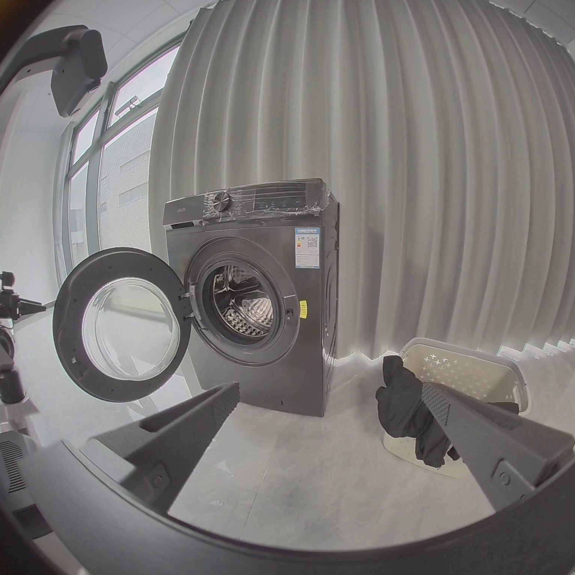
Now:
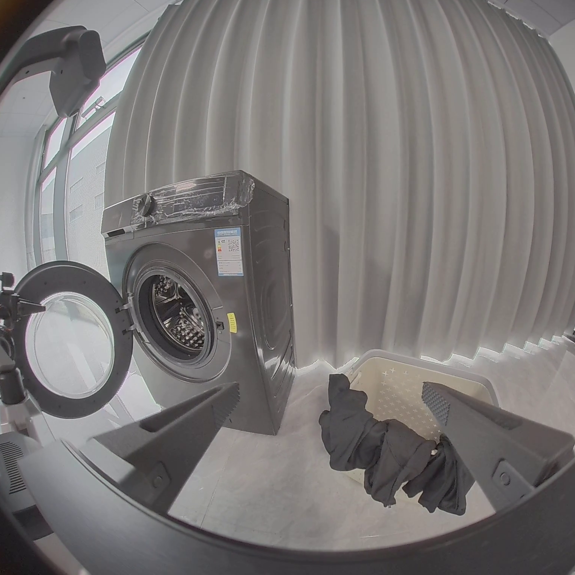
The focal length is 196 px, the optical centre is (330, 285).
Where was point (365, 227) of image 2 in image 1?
[405, 231]
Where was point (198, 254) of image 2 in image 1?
[276, 249]
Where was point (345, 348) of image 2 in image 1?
[381, 341]
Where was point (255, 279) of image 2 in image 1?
[326, 272]
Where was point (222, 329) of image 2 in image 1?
[291, 316]
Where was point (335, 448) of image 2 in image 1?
[394, 416]
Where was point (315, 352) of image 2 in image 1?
[352, 344]
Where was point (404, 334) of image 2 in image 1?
[435, 330]
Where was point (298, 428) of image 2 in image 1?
[342, 412]
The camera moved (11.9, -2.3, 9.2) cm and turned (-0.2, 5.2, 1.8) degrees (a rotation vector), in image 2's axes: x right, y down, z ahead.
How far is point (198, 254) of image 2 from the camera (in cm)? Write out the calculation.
Match in image 1: (276, 249)
Lens distortion: too large to triangulate
Estimated depth ≈ 41.3 cm
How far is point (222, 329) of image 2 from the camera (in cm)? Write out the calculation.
Match in image 1: (291, 316)
Lens distortion: too large to triangulate
Estimated depth ≈ 47.0 cm
